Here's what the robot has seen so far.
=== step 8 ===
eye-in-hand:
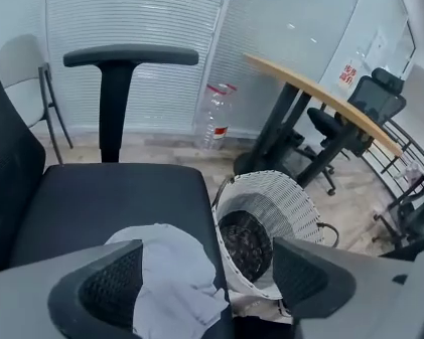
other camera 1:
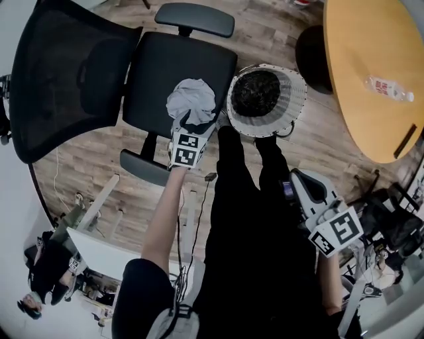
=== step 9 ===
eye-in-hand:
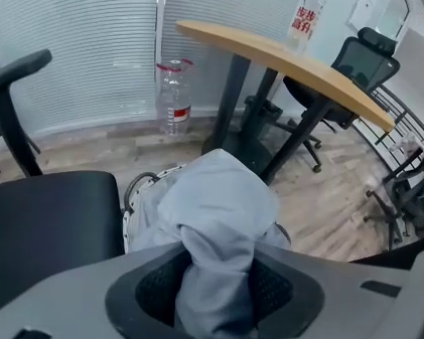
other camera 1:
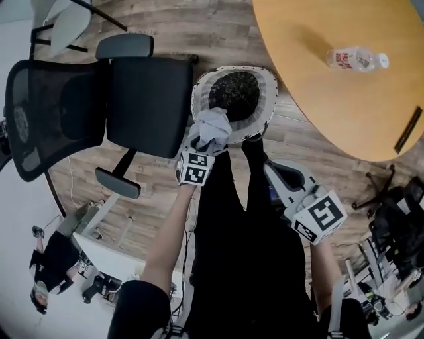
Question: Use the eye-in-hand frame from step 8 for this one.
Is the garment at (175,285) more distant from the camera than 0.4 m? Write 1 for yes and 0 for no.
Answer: 0

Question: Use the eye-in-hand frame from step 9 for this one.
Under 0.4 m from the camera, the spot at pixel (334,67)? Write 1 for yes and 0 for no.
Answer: 0

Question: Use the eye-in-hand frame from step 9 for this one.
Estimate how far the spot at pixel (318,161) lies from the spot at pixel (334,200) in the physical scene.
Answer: Straight line: 0.357 m.

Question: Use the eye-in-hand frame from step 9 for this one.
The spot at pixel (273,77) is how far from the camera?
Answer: The spot at pixel (273,77) sits about 0.814 m away.

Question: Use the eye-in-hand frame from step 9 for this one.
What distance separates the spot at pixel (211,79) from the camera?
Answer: Estimated at 1.057 m.

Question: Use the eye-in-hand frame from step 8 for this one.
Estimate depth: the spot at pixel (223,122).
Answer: Somewhere near 1.036 m.

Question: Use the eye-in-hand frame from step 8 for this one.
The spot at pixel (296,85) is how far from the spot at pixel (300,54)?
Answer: I get 0.941 m.

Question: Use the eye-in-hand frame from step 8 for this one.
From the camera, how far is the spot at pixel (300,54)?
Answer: Depth: 0.917 m.

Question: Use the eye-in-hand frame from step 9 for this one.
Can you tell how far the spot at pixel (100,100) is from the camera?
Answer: Approximately 0.870 m.

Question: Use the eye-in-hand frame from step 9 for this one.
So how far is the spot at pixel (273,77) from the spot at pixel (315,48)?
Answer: About 0.692 m.

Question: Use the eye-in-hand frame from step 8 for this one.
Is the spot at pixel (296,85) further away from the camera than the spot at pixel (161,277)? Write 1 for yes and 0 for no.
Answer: 1

